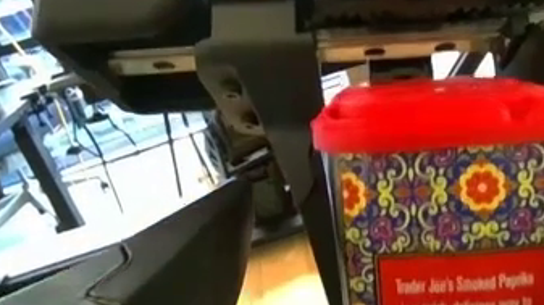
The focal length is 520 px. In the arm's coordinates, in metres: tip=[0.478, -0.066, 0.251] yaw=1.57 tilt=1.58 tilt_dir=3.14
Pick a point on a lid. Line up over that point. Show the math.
Lid: pixel (451, 112)
Where the gripper would land: (393, 204)
Gap right in the picture ≈ 0.013 m
Gap up in the picture ≈ -0.017 m (as if seen from straight overhead; perspective puts the point's pixel above the landing spot)
Picture right, in the arm's axes = (cos(yaw), sin(yaw)) = (cos(1.57), sin(1.57)) = (0.001, 1.000)
Picture up, in the arm's axes = (-sin(yaw), cos(yaw)) = (-1.000, 0.001)
Move = gap right × picture right + gap up × picture up = 0.013 × (0.001, 1.000) + (-0.017) × (-1.000, 0.001) = (0.017, 0.013) m
Target = tip + move = (0.478, -0.066) + (0.017, 0.013) = (0.495, -0.053) m
Length of the move = √(0.017² + 0.013²) = 0.021 m
Already lined up (within 0.02 m)? 0.021 ≥ 0.02, so no
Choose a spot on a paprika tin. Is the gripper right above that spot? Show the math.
Paprika tin: pixel (454, 254)
Where the gripper would land: (393, 204)
Gap right in the picture ≈ 0.008 m
Gap up in the picture ≈ -0.024 m
Picture right, in the arm's axes = (cos(yaw), sin(yaw)) = (cos(1.57), sin(1.57)) = (0.001, 1.000)
Picture up, in the arm's axes = (-sin(yaw), cos(yaw)) = (-1.000, 0.001)
Move = gap right × picture right + gap up × picture up = 0.008 × (0.001, 1.000) + (-0.024) × (-1.000, 0.001) = (0.024, 0.008) m
Target = tip + move = (0.478, -0.066) + (0.024, 0.008) = (0.502, -0.058) m
Length of the move = √(0.024² + 0.008²) = 0.025 m
Lined up (within 0.02 m)? 0.025 ≥ 0.02, so no
